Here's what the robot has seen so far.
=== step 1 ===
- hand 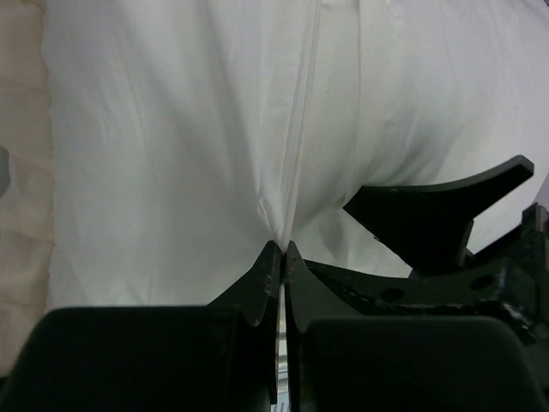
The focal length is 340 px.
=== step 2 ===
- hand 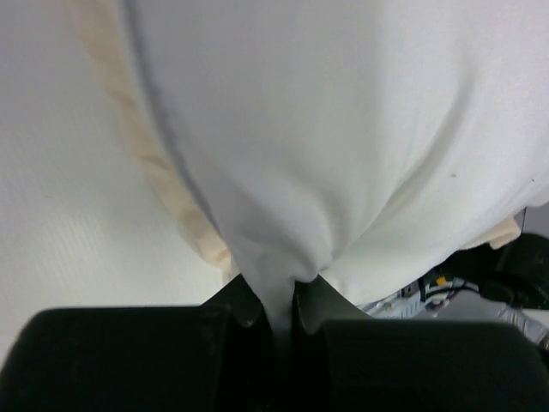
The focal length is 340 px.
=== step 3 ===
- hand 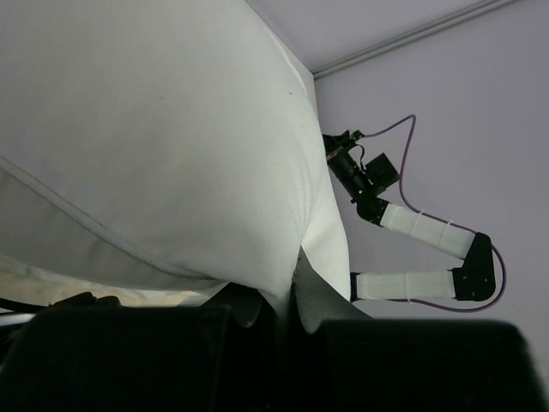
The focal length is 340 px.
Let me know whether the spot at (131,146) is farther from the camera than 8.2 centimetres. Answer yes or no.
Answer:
Yes.
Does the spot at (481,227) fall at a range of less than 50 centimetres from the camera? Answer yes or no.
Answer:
No.
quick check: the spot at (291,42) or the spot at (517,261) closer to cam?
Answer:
The spot at (517,261).
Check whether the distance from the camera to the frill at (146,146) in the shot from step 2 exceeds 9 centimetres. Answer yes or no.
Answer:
Yes.
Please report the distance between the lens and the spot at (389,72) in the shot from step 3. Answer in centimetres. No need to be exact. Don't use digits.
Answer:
One hundred ten centimetres.
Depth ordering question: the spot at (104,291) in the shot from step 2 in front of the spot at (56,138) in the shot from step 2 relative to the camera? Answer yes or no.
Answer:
No.
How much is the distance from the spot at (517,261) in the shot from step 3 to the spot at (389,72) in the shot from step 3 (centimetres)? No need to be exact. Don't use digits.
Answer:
Sixty-eight centimetres.
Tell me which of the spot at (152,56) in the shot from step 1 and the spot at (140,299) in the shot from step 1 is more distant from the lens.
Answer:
The spot at (140,299) in the shot from step 1.
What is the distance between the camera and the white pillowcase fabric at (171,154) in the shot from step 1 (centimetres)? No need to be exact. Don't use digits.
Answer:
Twenty-one centimetres.
